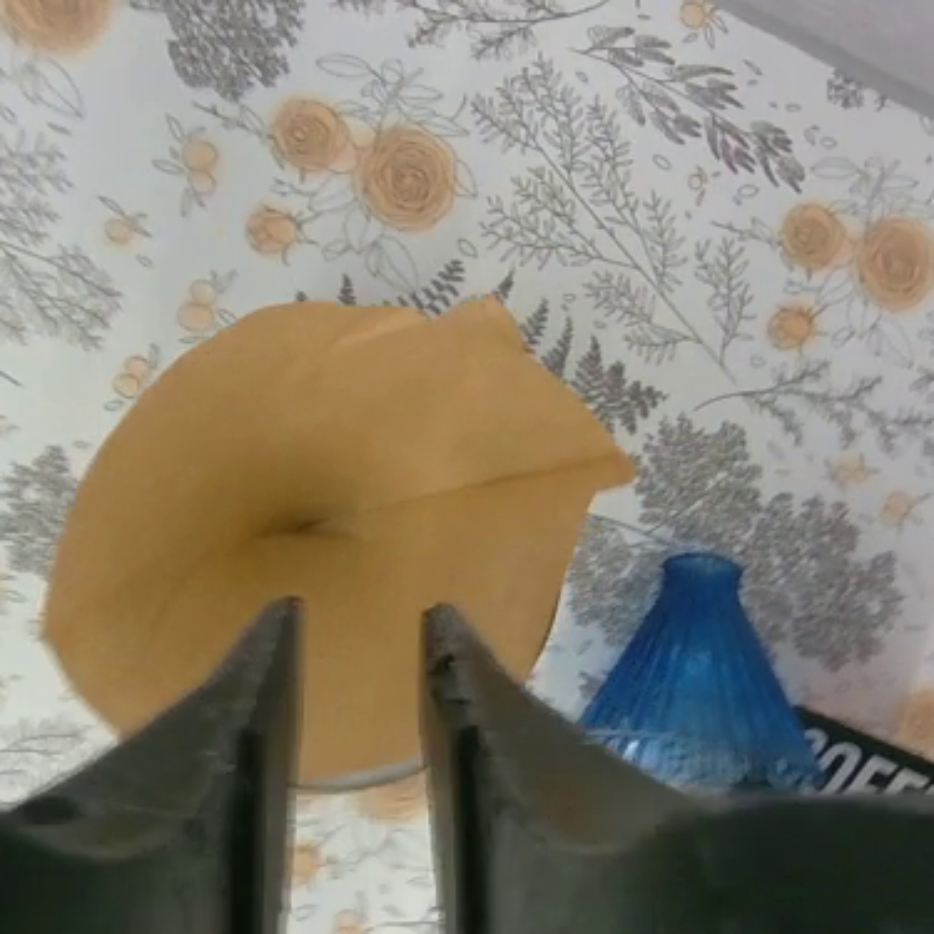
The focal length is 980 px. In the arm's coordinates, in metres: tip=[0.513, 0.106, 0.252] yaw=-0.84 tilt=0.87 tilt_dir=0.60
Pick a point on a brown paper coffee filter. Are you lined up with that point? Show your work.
Brown paper coffee filter: at (367, 462)
Where the gripper would land, going straight down: (292, 563)
Offset right in the image ≈ 0.018 m
Offset up in the image ≈ 0.027 m
Image right, in the arm's axes = (cos(yaw), sin(yaw)) = (cos(-0.84), sin(-0.84)) = (0.667, -0.745)
Image up, in the arm's axes = (-sin(yaw), cos(yaw)) = (0.745, 0.667)
Move = offset right × image right + offset up × image up = 0.018 × (0.667, -0.745) + 0.027 × (0.745, 0.667) = (0.032, 0.005) m
Goal = tip + move = (0.513, 0.106) + (0.032, 0.005) = (0.545, 0.111) m
Length of the move = √(0.032² + 0.005²) = 0.032 m
Lined up (within 0.02 m)? 0.032 ≥ 0.02, so no
